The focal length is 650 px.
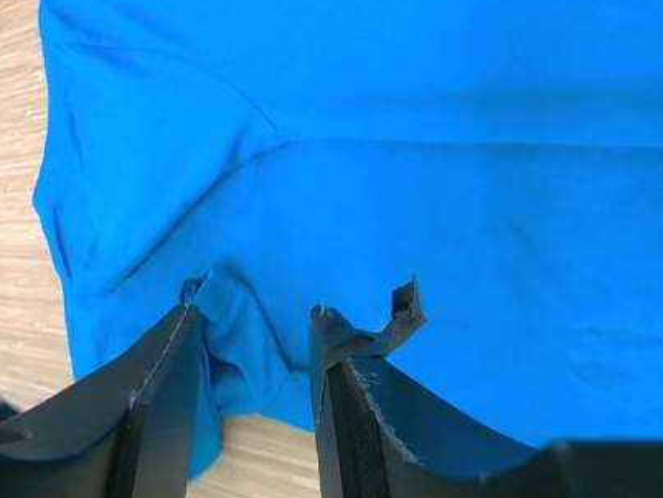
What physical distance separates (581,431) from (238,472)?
20.4 cm

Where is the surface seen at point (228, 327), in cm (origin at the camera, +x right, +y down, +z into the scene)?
(-5.9, 4.4, 36.4)

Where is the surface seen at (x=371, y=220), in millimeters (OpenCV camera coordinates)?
(19, -14, 323)

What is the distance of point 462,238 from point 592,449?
27.0 centimetres

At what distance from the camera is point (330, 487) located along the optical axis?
11.3cm

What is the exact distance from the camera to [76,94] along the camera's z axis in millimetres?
421

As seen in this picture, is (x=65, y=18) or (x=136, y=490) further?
(x=65, y=18)

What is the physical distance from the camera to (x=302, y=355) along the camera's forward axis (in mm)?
353

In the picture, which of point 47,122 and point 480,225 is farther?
point 47,122

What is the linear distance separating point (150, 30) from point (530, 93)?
0.225 meters

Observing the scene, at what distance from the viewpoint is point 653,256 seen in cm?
26.1

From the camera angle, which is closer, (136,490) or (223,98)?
(136,490)

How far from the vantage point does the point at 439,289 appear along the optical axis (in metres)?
0.310

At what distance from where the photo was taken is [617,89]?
0.850 ft

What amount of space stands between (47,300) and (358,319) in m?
0.276

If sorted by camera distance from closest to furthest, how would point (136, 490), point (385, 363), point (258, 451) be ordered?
point (136, 490)
point (385, 363)
point (258, 451)

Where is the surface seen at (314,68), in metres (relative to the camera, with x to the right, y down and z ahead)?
(-0.009, -0.091, 0.325)

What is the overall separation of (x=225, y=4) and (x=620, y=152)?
214 millimetres

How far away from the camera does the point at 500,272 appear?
29.4 centimetres

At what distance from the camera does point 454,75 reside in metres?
0.291

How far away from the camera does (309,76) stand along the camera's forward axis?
0.326m

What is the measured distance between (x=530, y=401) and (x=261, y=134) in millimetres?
185

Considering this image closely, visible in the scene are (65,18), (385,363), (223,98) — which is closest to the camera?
(385,363)
